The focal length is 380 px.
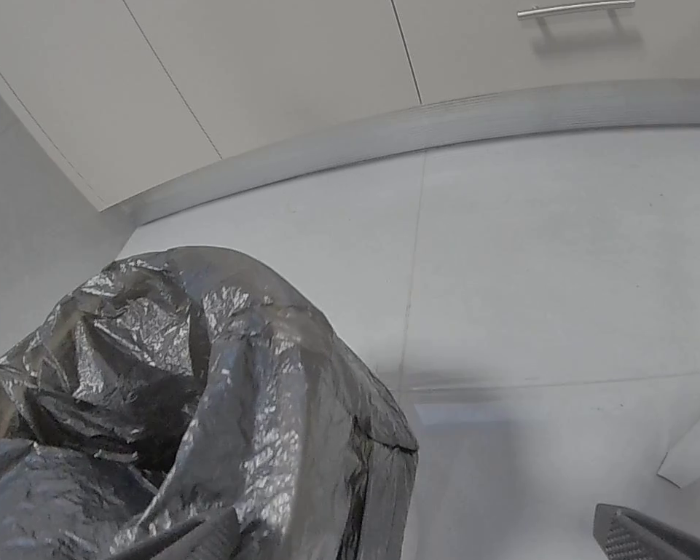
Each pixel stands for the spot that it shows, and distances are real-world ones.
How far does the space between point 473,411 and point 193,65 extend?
63.8cm

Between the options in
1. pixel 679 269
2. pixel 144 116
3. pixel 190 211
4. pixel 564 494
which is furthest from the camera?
pixel 190 211

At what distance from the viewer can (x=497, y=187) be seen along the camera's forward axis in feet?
1.727

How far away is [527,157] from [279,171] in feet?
1.547

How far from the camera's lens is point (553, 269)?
397 millimetres

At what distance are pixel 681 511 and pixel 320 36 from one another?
678mm

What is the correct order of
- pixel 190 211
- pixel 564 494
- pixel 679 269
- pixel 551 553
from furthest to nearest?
pixel 190 211 > pixel 679 269 > pixel 564 494 > pixel 551 553

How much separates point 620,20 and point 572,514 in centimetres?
57.8

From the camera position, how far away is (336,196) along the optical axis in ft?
2.194

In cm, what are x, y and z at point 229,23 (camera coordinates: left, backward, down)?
(18.4, -49.7, -37.4)

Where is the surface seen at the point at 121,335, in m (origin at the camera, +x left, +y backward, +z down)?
(0.120, -0.184, 0.026)

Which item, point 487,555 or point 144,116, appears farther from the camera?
point 144,116

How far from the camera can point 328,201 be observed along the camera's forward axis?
668 mm

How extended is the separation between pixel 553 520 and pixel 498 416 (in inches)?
4.16

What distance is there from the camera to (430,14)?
44.1 centimetres

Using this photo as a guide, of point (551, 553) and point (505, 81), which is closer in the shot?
point (551, 553)

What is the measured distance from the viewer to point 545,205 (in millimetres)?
467

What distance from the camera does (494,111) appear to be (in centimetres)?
56.6

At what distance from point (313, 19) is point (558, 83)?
35.2 cm

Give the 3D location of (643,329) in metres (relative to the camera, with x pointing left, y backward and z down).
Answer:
(-0.292, -0.306, 0.043)

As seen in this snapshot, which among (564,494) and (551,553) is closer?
(551,553)

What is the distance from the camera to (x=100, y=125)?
66.5cm

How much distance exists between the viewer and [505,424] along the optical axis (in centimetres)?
30.9
